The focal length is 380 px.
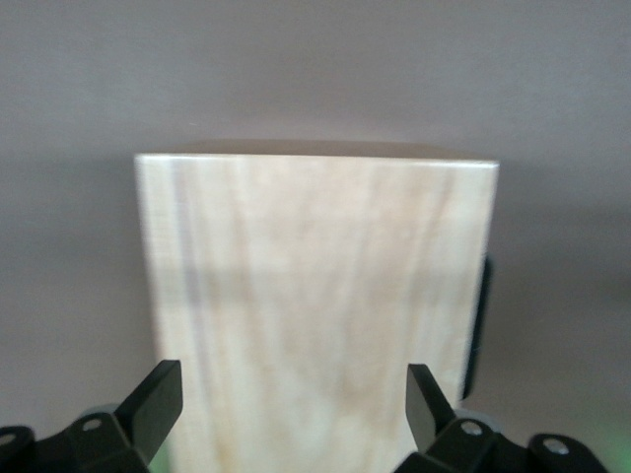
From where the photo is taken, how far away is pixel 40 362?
1.847 feet

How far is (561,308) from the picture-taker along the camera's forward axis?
54.3cm

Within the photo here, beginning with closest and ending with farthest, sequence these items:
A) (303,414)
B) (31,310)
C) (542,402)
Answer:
(303,414) → (31,310) → (542,402)

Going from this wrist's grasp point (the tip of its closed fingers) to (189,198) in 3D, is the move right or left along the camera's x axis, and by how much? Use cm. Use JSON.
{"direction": "left", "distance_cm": 8.4}

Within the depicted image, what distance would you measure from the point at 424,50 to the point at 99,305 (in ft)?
1.785

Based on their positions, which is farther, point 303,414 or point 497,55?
point 497,55

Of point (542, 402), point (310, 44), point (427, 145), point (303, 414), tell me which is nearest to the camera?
point (303, 414)

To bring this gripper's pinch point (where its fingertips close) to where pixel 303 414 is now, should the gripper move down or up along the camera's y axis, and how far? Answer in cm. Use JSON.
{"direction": "down", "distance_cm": 9.2}

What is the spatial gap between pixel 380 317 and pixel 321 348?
5.5 cm

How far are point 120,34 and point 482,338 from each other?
0.614 m

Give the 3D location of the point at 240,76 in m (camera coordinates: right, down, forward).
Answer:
(-0.093, -0.194, 0.450)

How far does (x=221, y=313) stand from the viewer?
0.306 meters

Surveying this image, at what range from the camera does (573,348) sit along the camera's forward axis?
0.562 meters

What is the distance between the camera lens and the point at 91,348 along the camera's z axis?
0.556 meters

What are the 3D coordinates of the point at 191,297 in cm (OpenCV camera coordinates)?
(-10.0, 4.5, 30.2)

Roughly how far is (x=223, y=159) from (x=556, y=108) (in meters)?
0.420

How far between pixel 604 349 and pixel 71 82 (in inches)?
31.83

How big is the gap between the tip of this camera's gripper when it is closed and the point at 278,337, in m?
0.152

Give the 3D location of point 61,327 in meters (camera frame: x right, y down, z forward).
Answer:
(-0.371, 0.125, 0.546)

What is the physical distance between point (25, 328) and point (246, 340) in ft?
1.425

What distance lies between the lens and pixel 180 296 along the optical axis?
11.86 inches

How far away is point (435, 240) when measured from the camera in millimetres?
293

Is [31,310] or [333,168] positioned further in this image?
[31,310]

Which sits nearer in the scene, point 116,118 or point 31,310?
point 116,118

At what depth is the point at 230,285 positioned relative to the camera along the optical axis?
11.76 inches

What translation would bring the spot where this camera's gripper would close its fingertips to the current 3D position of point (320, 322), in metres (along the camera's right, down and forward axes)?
(0.012, 0.004, 0.146)

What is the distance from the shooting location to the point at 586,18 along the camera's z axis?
435mm
